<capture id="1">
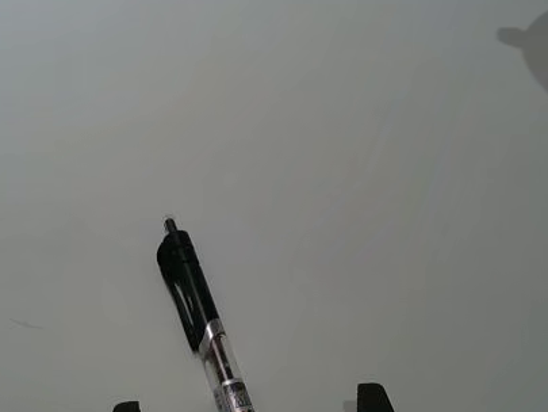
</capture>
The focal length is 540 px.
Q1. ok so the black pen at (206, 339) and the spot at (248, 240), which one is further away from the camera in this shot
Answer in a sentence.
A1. Between the black pen at (206, 339) and the spot at (248, 240), the object deeper in the scene is the spot at (248, 240).

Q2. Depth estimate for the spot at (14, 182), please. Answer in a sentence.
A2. In this image, the depth of the spot at (14, 182) is roughly 23.2 centimeters.

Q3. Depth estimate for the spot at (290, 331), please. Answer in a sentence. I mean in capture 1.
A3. The spot at (290, 331) lies at roughly 20.4 centimeters from the camera.

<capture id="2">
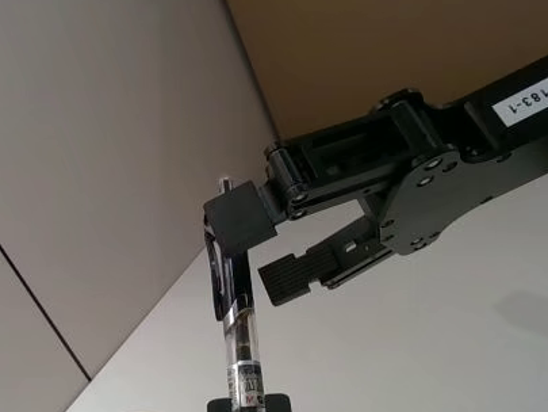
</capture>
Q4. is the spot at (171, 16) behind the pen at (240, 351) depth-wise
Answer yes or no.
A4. Yes.

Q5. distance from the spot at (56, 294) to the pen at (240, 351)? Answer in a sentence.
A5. The segment joining the spot at (56, 294) and the pen at (240, 351) has a length of 44.4 centimeters.

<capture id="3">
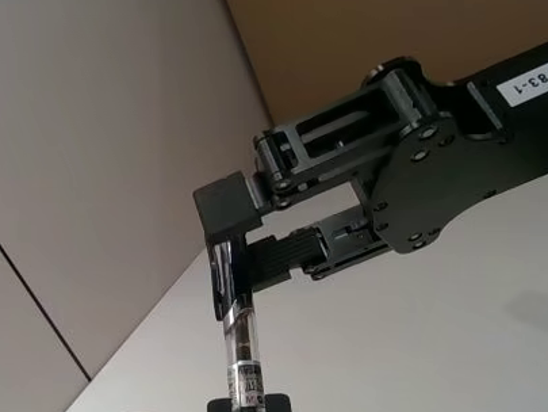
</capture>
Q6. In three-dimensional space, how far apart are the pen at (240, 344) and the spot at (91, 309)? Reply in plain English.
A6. Straight-line distance, the pen at (240, 344) to the spot at (91, 309): 46.2 centimeters.

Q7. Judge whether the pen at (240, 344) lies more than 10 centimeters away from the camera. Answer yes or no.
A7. Yes.

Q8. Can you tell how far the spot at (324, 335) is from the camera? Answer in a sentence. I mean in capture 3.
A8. The spot at (324, 335) appears at a camera distance of 50.2 centimeters.

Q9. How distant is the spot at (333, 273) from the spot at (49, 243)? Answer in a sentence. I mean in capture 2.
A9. The straight-line distance between the spot at (49, 243) and the spot at (333, 273) is 41.0 centimeters.

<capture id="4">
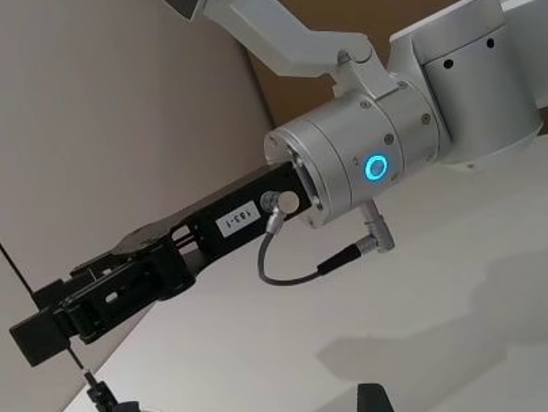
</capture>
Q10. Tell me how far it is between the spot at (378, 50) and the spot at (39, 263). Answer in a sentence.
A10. The Euclidean distance from the spot at (378, 50) to the spot at (39, 263) measures 54.5 centimeters.

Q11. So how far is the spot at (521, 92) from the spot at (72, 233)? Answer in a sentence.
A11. The direct distance between the spot at (521, 92) and the spot at (72, 233) works out to 46.2 centimeters.

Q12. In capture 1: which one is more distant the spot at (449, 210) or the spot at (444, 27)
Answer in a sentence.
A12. When the spot at (449, 210) and the spot at (444, 27) are compared by camera distance, the farther is the spot at (444, 27).

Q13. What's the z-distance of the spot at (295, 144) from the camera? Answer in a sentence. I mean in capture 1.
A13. The depth of the spot at (295, 144) is 25.3 centimeters.

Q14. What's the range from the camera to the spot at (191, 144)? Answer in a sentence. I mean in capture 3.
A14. The spot at (191, 144) lies at roughly 78.6 centimeters from the camera.

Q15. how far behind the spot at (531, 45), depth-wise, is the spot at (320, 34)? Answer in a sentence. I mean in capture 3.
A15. Compared with the spot at (531, 45), the spot at (320, 34) is farther from the lens by 10.9 centimeters.

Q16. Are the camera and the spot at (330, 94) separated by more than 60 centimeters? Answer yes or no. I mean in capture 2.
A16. Yes.

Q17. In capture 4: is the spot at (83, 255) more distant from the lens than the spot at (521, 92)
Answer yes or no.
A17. Yes.

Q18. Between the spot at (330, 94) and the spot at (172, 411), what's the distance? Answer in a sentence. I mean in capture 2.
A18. Going straight from the spot at (330, 94) to the spot at (172, 411) covers 55.6 centimeters.

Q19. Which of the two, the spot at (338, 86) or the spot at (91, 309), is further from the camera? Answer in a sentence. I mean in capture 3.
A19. Of the spot at (338, 86) and the spot at (91, 309), the more remote from the camera is the spot at (338, 86).

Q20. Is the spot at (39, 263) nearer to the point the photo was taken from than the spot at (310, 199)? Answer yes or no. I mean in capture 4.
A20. No.

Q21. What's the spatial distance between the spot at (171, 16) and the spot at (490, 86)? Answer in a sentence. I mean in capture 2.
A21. Between the spot at (171, 16) and the spot at (490, 86), the distance is 68.6 centimeters.

